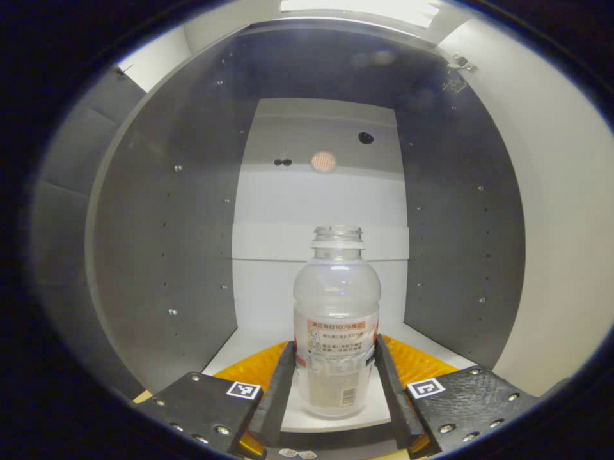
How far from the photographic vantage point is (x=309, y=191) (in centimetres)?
38.5

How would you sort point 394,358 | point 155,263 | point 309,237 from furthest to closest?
point 309,237, point 155,263, point 394,358

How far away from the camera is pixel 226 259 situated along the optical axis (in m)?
0.320

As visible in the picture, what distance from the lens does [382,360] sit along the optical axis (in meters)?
0.098

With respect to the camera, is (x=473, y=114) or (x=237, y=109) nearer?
(x=473, y=114)

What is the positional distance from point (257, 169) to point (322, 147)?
0.474ft

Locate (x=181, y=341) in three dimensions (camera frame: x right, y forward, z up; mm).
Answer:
(-134, 151, -128)

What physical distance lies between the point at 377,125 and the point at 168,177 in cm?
46.3

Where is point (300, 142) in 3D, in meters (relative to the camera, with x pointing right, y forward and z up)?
(-0.018, 0.395, 0.210)

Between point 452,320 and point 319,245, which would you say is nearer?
point 319,245

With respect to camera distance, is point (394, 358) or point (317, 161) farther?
point (317, 161)

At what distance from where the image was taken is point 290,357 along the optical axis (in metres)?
0.113

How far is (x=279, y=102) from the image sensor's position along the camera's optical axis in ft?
1.322

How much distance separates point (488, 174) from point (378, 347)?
0.869ft

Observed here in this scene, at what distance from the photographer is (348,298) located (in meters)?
0.111

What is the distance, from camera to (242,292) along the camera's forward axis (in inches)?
13.68

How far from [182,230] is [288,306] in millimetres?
249

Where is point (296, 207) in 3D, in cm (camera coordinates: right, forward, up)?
(-2.0, 37.9, 4.7)

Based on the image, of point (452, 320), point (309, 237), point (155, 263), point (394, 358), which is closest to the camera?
point (394, 358)

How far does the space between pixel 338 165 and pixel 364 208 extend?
114mm

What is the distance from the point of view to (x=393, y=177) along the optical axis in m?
0.404

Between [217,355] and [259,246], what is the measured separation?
22.5 cm

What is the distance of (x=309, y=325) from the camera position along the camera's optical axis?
0.111 m
